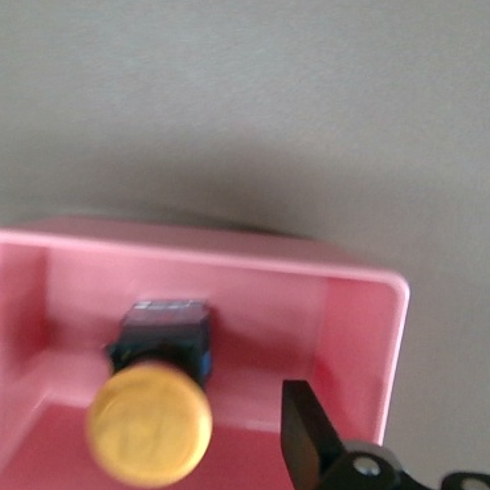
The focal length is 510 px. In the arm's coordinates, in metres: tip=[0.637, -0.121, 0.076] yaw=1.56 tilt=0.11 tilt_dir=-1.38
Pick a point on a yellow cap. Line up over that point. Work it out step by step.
Yellow cap: at (150, 423)
Going straight down, the gripper lands at: (136, 392)
Gap right in the picture: about 0.004 m
Gap up in the picture: about -0.009 m
Picture right, in the arm's axes = (cos(yaw), sin(yaw)) = (cos(1.56), sin(1.56)) = (0.011, 1.000)
Picture up, in the arm's axes = (-sin(yaw), cos(yaw)) = (-1.000, 0.011)
Move = gap right * picture right + gap up * picture up = 0.004 * (0.011, 1.000) + (-0.009) * (-1.000, 0.011) = (0.009, 0.004) m
Target = tip + move = (0.637, -0.121) + (0.009, 0.004) = (0.646, -0.117) m
Length of the move = sqrt(0.009^2 + 0.004^2) = 0.010 m
Already lined up (within 0.02 m)? 0.010 < 0.02, so yes
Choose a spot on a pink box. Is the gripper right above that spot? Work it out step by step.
Pink box: at (44, 290)
Going straight down, the gripper lands at: (136, 392)
Gap right in the picture: about -0.055 m
Gap up in the picture: about 0.010 m
Picture right, in the arm's axes = (cos(yaw), sin(yaw)) = (cos(1.56), sin(1.56)) = (0.011, 1.000)
Picture up, in the arm's axes = (-sin(yaw), cos(yaw)) = (-1.000, 0.011)
Move = gap right * picture right + gap up * picture up = -0.055 * (0.011, 1.000) + 0.010 * (-1.000, 0.011) = (-0.011, -0.055) m
Target = tip + move = (0.637, -0.121) + (-0.011, -0.055) = (0.626, -0.176) m
Length of the move = sqrt((-0.011)^2 + (-0.055)^2) = 0.056 m
Lined up (within 0.02 m)? 0.056 >= 0.02, so no
